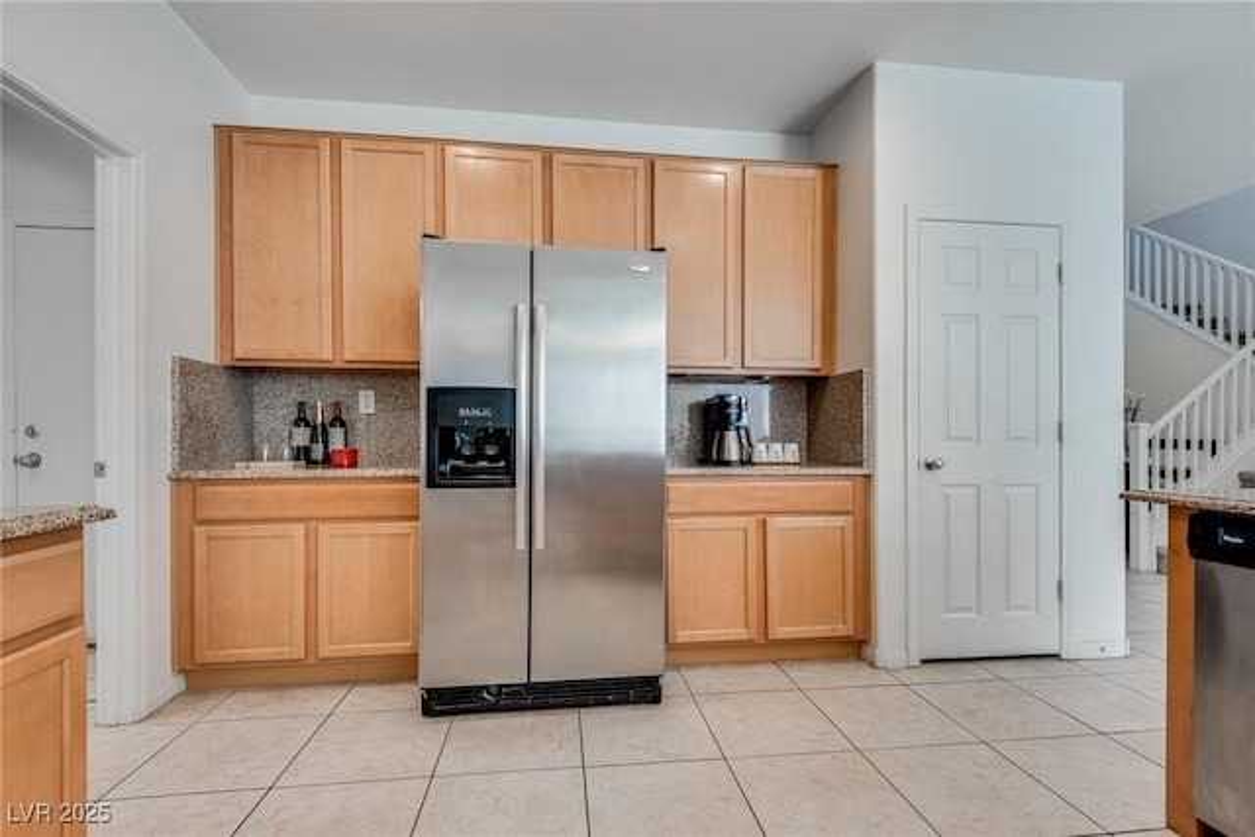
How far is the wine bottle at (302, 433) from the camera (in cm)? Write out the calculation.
Edge pixels: (304, 401), (299, 461)
Real size ≈ 29.8 cm
Size in the image = √((304 - 299)² + (461 - 401)²) = 60 px
Focal length ≈ 640 px
Distance from the camera = focal length × real size / size in the image = 640 × 29.8 / 60 = 317.9 cm
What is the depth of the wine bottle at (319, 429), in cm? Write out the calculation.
Edge pixels: (320, 400), (317, 466)
Real size ≈ 32.2 cm
Size in the image = √((320 - 317)² + (466 - 400)²) = 66 px
Distance from the camera = focal length × real size / size in the image = 640 × 32.2 / 66 = 312.2 cm
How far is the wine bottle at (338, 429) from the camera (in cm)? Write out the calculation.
Edge pixels: (336, 401), (338, 450)
Real size ≈ 24.2 cm
Size in the image = √((338 - 336)² + (450 - 401)²) = 49 px
Distance from the camera = focal length × real size / size in the image = 640 × 24.2 / 49 = 316.1 cm
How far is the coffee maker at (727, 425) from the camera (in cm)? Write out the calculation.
Edge pixels: (727, 393), (727, 466)
Real size ≈ 36.8 cm
Size in the image = 466 - 393 = 73 px
Distance from the camera = focal length × real size / size in the image = 640 × 36.8 / 73 = 322.6 cm
